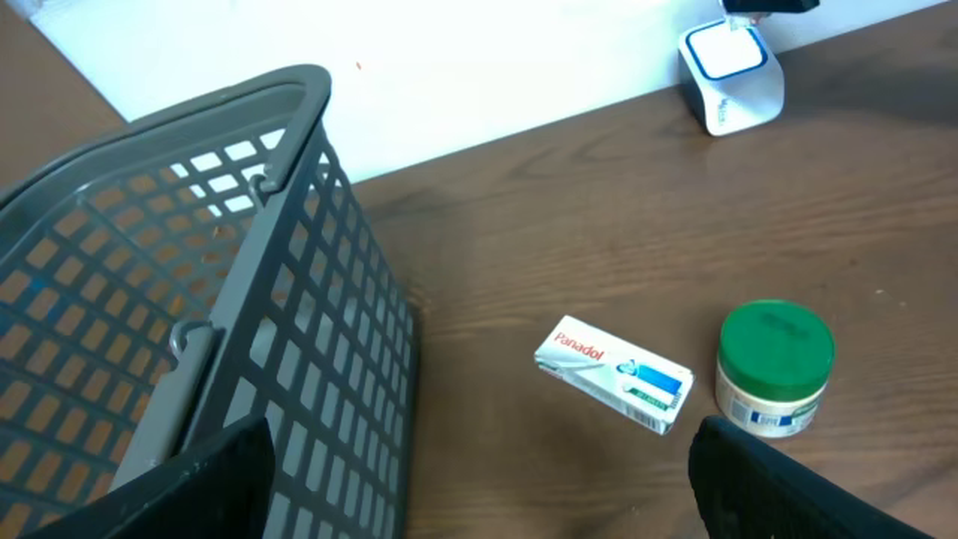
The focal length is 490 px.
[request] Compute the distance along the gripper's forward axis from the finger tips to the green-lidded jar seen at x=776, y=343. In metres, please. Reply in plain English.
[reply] The approach-axis offset between the TCP and the green-lidded jar seen at x=776, y=343 is 0.188 metres.
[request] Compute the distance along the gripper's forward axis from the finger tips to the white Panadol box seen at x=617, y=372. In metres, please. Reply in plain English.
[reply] The approach-axis offset between the TCP and the white Panadol box seen at x=617, y=372 is 0.243 metres.
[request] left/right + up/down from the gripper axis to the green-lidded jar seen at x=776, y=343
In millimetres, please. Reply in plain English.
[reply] The sideways and vertical offset from the gripper's axis to the green-lidded jar seen at x=776, y=343 is 189 millimetres right and 107 millimetres down.
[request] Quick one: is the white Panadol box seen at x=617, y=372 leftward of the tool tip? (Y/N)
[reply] N.
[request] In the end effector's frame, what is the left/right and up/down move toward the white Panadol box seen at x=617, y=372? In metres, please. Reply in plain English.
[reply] The sideways and vertical offset from the gripper's axis to the white Panadol box seen at x=617, y=372 is 0.108 metres right and 0.173 metres down.
